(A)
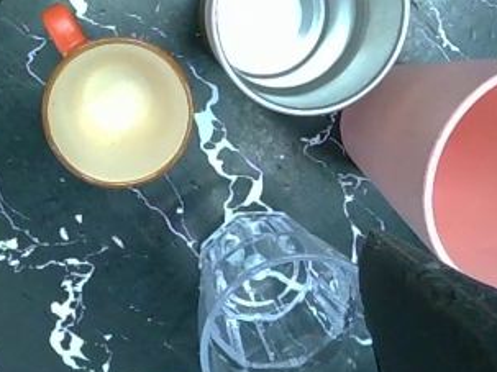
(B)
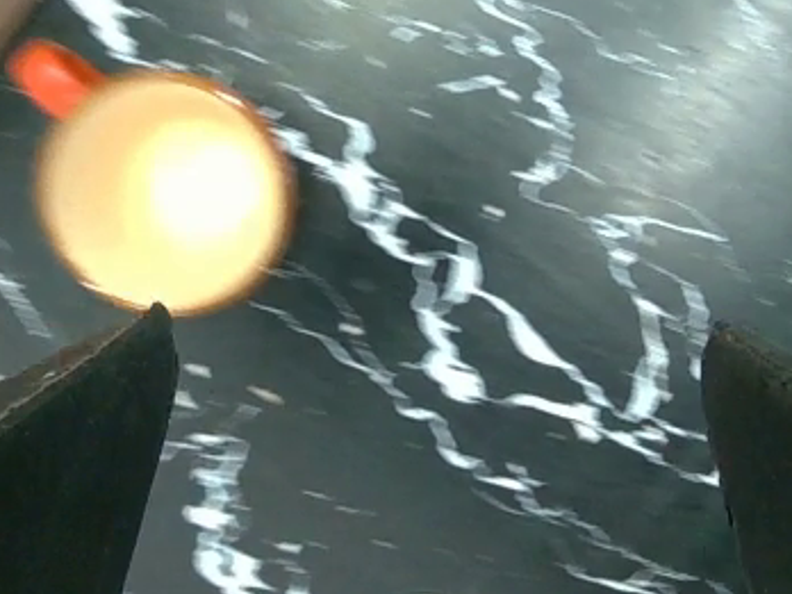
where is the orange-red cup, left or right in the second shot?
left

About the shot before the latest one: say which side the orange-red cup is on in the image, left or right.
left

